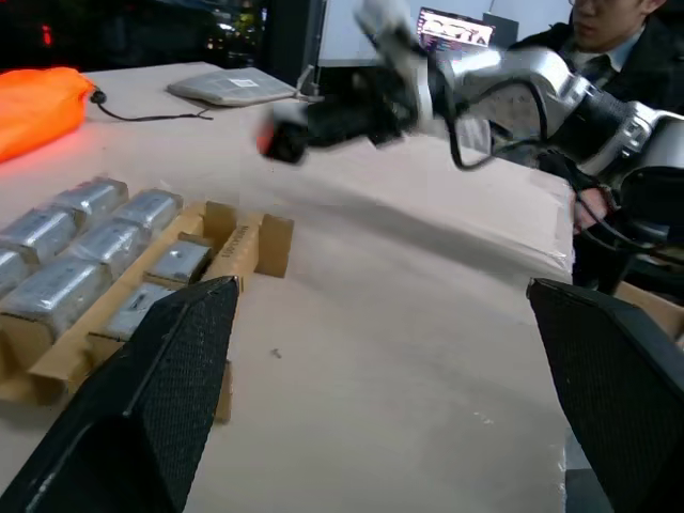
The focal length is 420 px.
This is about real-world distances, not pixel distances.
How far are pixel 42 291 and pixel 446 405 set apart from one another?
0.759 ft

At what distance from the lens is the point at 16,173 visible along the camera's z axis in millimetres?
386

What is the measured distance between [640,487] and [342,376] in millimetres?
206

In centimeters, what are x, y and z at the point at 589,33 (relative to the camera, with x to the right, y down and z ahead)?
(57.5, -52.6, 97.2)

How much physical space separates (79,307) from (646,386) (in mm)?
236

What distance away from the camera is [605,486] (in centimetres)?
7.3

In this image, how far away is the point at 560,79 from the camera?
33.1 cm

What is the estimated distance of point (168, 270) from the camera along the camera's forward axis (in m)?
0.243

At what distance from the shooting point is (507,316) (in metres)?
0.344

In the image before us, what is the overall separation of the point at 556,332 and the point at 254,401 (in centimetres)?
18.5

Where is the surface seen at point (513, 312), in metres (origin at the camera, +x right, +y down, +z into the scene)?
(0.143, 0.045, 0.352)

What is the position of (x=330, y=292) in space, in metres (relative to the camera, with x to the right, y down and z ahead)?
(-0.009, 0.026, 0.330)

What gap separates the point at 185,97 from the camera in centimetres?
67.2

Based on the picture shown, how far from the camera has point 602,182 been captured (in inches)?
14.36

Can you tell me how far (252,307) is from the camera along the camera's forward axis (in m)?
0.300

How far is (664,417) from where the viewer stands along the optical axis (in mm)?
61

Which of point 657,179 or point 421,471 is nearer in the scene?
point 421,471

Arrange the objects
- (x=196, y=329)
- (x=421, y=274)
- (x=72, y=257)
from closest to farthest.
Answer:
(x=196, y=329) < (x=72, y=257) < (x=421, y=274)

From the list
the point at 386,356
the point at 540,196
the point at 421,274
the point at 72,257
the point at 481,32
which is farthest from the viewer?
the point at 481,32

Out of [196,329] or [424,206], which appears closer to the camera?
[196,329]

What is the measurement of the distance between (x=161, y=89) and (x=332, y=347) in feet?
1.994

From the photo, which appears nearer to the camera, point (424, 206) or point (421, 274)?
point (421, 274)

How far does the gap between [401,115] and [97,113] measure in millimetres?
435
